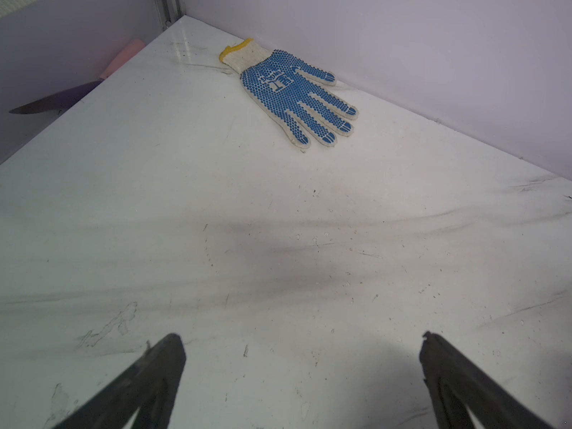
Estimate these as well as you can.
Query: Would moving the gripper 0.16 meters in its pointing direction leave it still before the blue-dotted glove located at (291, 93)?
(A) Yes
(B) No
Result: A
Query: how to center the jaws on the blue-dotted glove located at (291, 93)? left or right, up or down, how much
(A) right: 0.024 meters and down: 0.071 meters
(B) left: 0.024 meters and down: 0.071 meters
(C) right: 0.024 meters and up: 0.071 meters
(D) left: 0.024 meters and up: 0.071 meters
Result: D
